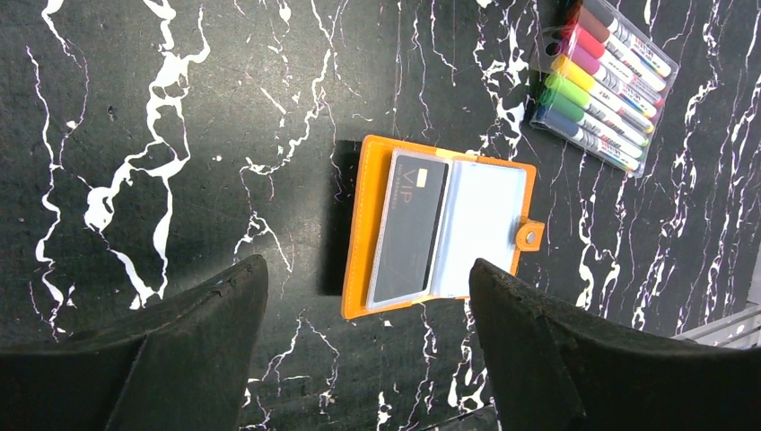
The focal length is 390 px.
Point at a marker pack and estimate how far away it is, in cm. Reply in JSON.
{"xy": [608, 72], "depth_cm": 29.6}
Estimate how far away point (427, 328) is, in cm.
28.3
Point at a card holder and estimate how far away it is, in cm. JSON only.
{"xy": [487, 229], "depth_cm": 27.5}
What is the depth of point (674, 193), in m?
0.40
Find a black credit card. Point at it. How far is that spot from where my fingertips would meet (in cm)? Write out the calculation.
Where the fingertips would meet: pixel (367, 265), depth ≈ 14.9 cm
Black credit card: pixel (418, 174), depth ≈ 22.6 cm
Forward = object depth − fingertip depth = 22.6 − 14.9 = 7.7 cm
Right of the fingertips ≈ 2.9 cm
Down from the fingertips ≈ -4.4 cm
Distance = √(forward² + right² + down²) = √(7.7² + 2.9² + (-4.4)²) = 9.3 cm
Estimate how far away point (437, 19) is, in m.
0.24
